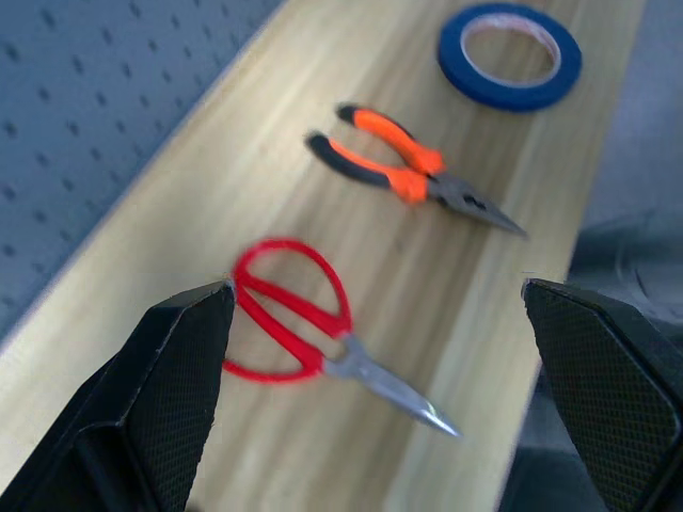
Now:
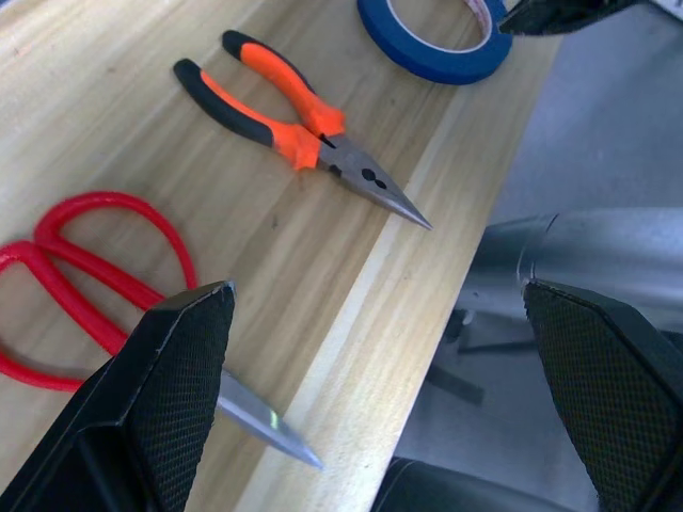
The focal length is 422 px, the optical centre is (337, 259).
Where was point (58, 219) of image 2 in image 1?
[244, 262]
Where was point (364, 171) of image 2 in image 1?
[465, 196]
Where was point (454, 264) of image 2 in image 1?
[553, 264]
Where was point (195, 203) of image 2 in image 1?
[337, 239]
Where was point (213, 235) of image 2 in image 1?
[354, 262]
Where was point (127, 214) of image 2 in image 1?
[291, 253]
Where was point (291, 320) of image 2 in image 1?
[422, 322]
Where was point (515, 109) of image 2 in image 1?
[594, 121]
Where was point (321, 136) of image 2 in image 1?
[426, 174]
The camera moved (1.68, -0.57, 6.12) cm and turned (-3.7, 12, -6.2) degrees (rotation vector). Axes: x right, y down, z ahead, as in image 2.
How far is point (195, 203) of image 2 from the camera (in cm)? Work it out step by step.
Same point in image 1: (337, 239)
Lens distortion: small
Corrected for the turn = (337, 239) rotated by (3.7, -12, 6.2) degrees = (251, 206)
Disparity in x = 251 - 195 = 56 px
Pixels from centre = 251 - 337 = -86 px
Depth = (focal length · move right - pixels from centre · move ahead) / disparity = (422 · 1.68 - (-86) · 6.12) / 56 = (708.96 - (-526.32)) / 56 = 1235.28 / 56 = 22.1 cm
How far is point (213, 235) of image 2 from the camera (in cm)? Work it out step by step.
Same point in image 1: (354, 262)
Lens distortion: small
Corrected for the turn = (354, 262) rotated by (3.7, -12, 6.2) degrees = (266, 232)
Disparity in x = 266 - 213 = 53 px
Pixels from centre = 266 - 337 = -71 px
Depth = (focal length · move right - pixels from centre · move ahead) / disparity = (422 · 1.68 - (-71) · 6.12) / 53 = (708.96 - (-434.52)) / 53 = 1143.48 / 53 = 21.6 cm
